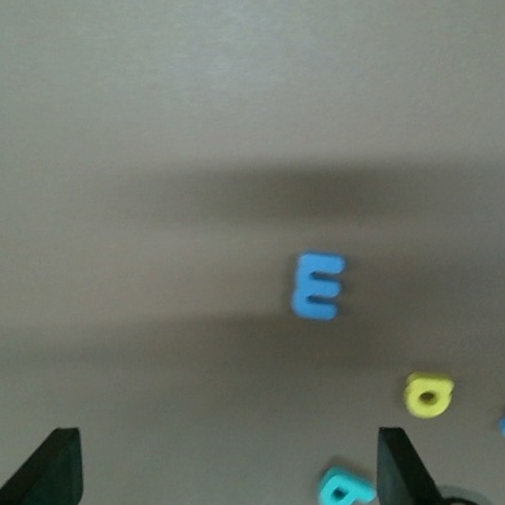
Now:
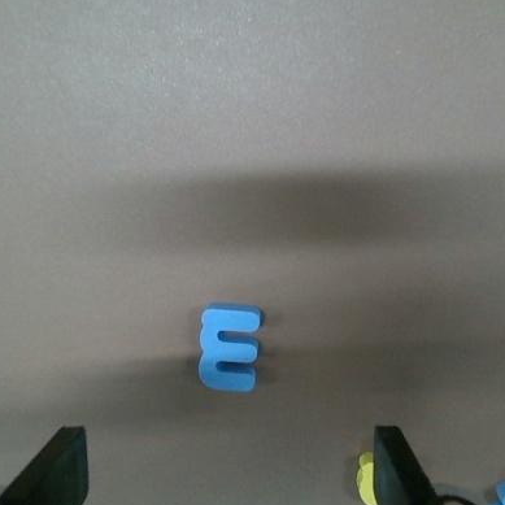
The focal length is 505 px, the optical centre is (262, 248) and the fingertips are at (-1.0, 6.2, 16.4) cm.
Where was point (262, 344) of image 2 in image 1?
[343, 283]
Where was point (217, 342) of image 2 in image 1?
[309, 280]
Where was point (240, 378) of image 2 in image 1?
[325, 309]
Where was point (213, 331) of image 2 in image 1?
[307, 272]
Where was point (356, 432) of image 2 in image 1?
[407, 359]
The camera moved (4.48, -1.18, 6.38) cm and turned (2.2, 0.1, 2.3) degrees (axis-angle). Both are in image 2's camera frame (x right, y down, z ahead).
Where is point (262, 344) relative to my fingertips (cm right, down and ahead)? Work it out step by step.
Match in image 1: (343, 283)
Lens distortion: small
Without the rotation = (343, 283) rotated by (-2.2, -0.1, -2.3) degrees = (344, 299)
Shift in x = 344 − 262 = 82 px
Pixels from centre = 344 − 262 = 82 px
Depth = (focal length × move right − pixels from centre × move ahead) / shift = (505 × 4.48 − 82 × 6.38) / 82 = (2262.4 − 523.16) / 82 = 1739.24 / 82 = 21.2 cm
Right of the camera = (x − centre x) × depth / focal length = (262 − 262) × 21.2 / 505 = 0.0 cm
Down from the camera = (y − centre y) × depth / focal length = (344 − 248) × 21.2 / 505 = 4.0 cm
Offset = (right, down, depth) − fingertips = (0.0, 4.0, 21.2) − (-1.0, 6.2, 16.4) = (1.0, -2.2, 4.8) cm
Between the fingers? no
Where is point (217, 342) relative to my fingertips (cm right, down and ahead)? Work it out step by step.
Match in image 1: (309, 280)
Lens distortion: small
Without the rotation = (309, 280) rotated by (-2.2, -0.1, -2.3) degrees = (310, 298)
Shift in x = 310 − 217 = 93 px
Pixels from centre = 310 − 262 = 48 px
Depth = (focal length × move right − pixels from centre × move ahead) / shift = (505 × 4.48 − 48 × 6.38) / 93 = (2262.4 − 306.24) / 93 = 1956.16 / 93 = 21.0 cm
Right of the camera = (x − centre x) × depth / focal length = (217 − 262) × 21.0 / 505 = -1.9 cm
Down from the camera = (y − centre y) × depth / focal length = (342 − 248) × 21.0 / 505 = 3.9 cm
Offset = (right, down, depth) − fingertips = (-1.9, 3.9, 21.0) − (-1.0, 6.2, 16.4) = (-0.9, -2.3, 4.6) cm
Between the fingers? no
